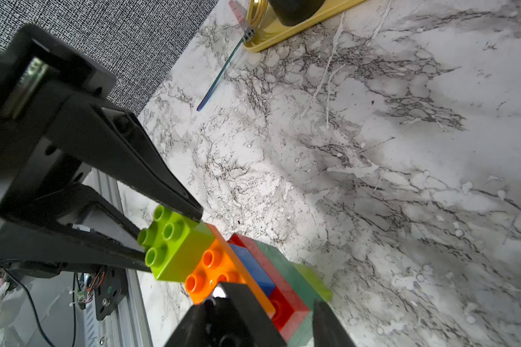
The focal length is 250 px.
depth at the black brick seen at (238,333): 8.4 centimetres
